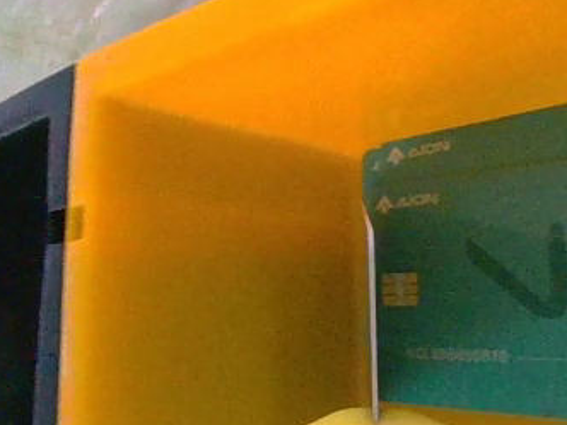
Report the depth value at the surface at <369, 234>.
16.6 cm
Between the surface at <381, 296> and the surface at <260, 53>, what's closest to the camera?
the surface at <260, 53>
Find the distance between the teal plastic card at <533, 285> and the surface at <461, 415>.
3.5 cm
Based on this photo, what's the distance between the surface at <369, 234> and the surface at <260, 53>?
6.8 cm
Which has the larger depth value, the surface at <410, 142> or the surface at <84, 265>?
the surface at <410, 142>
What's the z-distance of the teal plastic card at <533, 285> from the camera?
13.7 cm
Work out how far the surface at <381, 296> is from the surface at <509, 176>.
4.5 cm
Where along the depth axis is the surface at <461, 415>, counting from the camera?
14.8 cm
